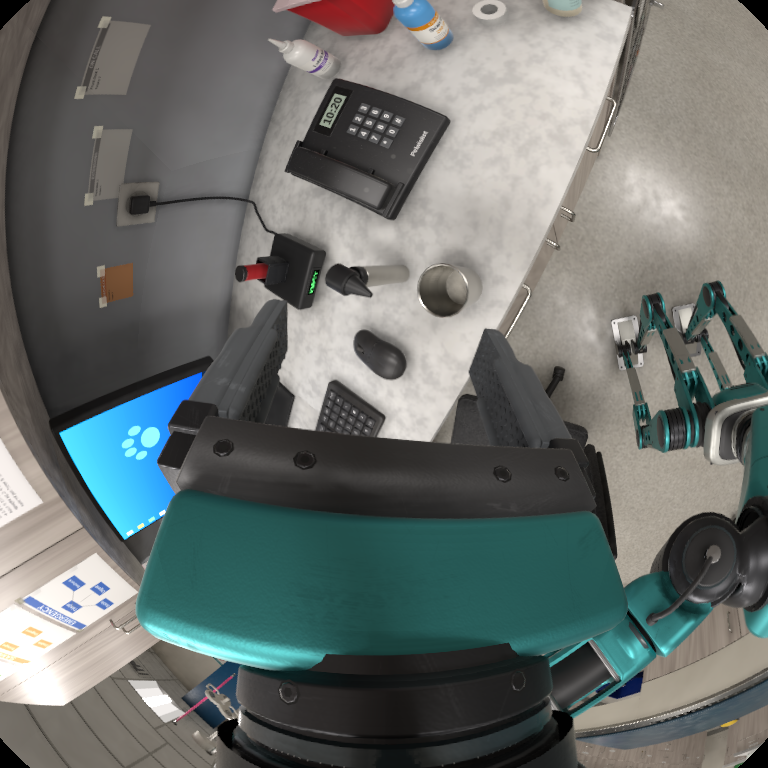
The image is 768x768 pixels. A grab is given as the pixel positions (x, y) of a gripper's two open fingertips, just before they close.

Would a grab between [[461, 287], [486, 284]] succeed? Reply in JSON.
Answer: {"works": true}

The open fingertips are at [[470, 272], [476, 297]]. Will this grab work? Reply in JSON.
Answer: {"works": false, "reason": "too_narrow"}

